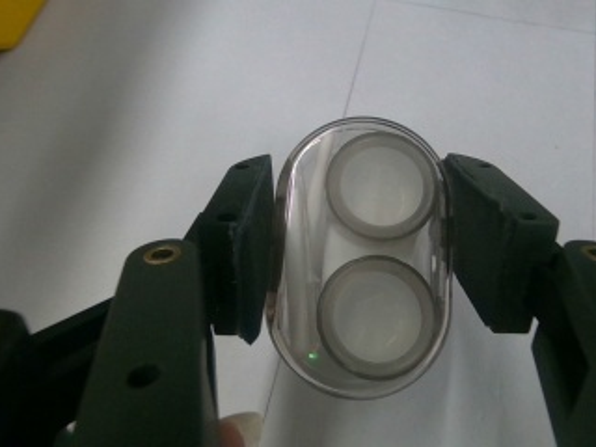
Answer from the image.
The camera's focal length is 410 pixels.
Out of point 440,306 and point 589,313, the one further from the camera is point 440,306.
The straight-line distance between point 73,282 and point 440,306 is 4.7in.
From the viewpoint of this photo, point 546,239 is 2.9in away.
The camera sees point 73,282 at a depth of 5.5in.
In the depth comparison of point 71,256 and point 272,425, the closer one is point 272,425.
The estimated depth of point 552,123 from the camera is 5.6in.
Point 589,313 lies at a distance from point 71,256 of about 5.9in.
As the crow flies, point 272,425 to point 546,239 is 3.5in.
